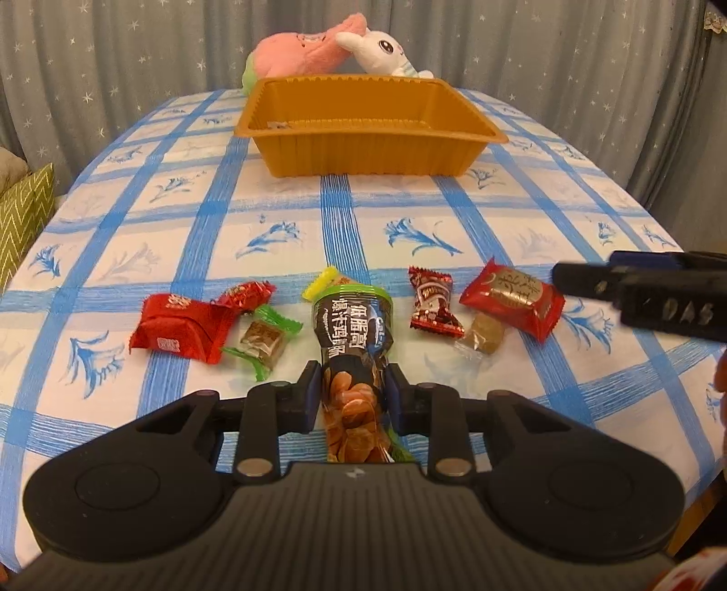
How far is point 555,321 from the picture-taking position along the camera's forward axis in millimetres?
191

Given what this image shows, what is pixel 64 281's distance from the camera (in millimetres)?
212

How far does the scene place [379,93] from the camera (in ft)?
1.383

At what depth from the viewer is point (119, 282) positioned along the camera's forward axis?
0.216m

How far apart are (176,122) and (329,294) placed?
504 mm

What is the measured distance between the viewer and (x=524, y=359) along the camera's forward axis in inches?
7.44

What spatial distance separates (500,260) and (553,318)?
0.077 metres

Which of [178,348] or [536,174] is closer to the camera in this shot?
[178,348]

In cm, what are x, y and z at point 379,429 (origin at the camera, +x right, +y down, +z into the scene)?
(1.0, 5.6, 12.5)

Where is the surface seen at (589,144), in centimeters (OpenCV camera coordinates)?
(82.5, -50.5, 90.4)

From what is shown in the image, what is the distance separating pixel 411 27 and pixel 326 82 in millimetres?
433

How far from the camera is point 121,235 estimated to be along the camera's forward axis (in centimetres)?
25.6

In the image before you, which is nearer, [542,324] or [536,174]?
[542,324]

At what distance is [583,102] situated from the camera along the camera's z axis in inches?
32.12

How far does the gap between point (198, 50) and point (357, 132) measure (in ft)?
2.073

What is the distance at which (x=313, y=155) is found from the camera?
0.306m

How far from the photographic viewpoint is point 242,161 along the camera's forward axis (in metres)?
0.354

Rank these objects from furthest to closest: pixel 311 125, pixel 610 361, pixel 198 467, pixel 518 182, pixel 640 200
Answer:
1. pixel 640 200
2. pixel 311 125
3. pixel 518 182
4. pixel 610 361
5. pixel 198 467

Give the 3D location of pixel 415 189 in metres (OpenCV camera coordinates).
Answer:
(0.061, -0.097, 0.323)

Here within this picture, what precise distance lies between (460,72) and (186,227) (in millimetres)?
822

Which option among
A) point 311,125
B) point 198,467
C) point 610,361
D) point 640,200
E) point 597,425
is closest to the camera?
point 198,467

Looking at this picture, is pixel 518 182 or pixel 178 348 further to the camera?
pixel 518 182

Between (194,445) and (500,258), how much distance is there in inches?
9.96
